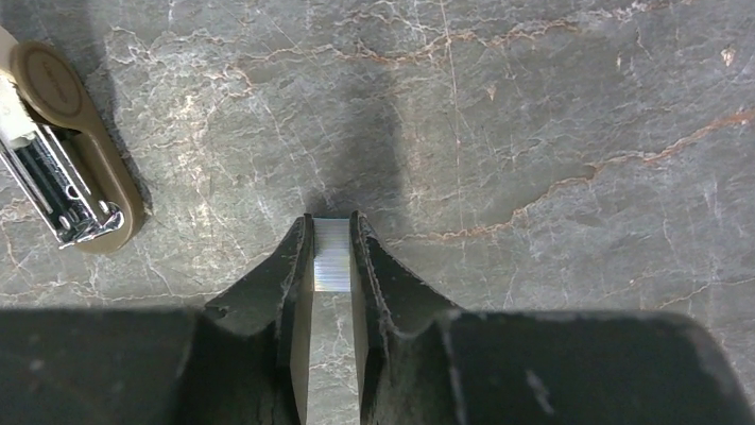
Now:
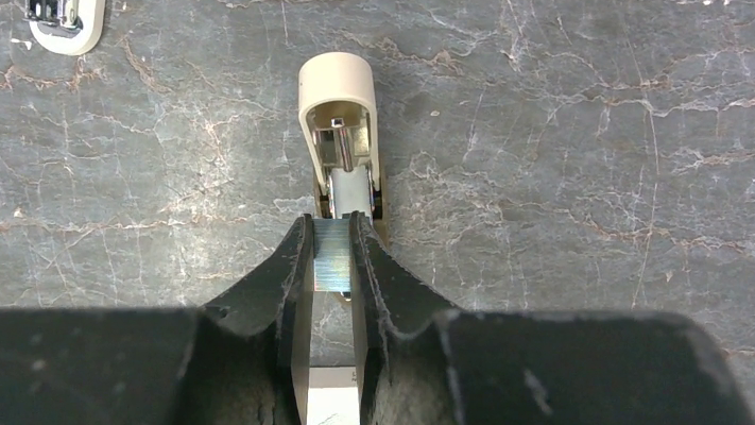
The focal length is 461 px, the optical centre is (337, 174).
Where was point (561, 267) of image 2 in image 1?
[349, 123]
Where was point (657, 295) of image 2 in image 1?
[485, 122]
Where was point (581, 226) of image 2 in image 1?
[355, 61]
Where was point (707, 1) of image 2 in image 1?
out of view
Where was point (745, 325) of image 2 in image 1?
[607, 125]
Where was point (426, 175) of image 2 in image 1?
[132, 58]
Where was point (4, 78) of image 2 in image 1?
out of view
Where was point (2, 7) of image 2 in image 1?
out of view
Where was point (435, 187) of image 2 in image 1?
[150, 70]
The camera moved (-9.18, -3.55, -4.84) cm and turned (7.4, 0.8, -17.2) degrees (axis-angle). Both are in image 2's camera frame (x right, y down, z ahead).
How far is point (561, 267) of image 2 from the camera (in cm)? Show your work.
Match in image 1: (349, 123)
Lens distortion: small
With the camera's turn undone = (349, 123) rotated by (-7.4, -0.8, 17.2) degrees = (348, 187)
Disparity in x = 348 - 561 = -213 px
Pixels from centre = 348 - 337 = 11 px
Depth = (focal length * move right - pixels from centre * move ahead) / disparity = (461 * (-9.18) - 11 * (-4.84)) / (-213) = (-4231.98 - (-53.24)) / (-213) = -4178.74 / (-213) = 19.6 cm
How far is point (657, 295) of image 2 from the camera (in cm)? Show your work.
Match in image 1: (485, 122)
Lens distortion: small
With the camera's turn undone = (485, 122) rotated by (-7.4, -0.8, 17.2) degrees = (478, 226)
Disparity in x = 478 - 657 = -179 px
Pixels from centre = 478 - 337 = 141 px
Depth = (focal length * move right - pixels from centre * move ahead) / disparity = (461 * (-9.18) - 141 * (-4.84)) / (-179) = (-4231.98 - (-682.44)) / (-179) = -3549.54 / (-179) = 19.8 cm
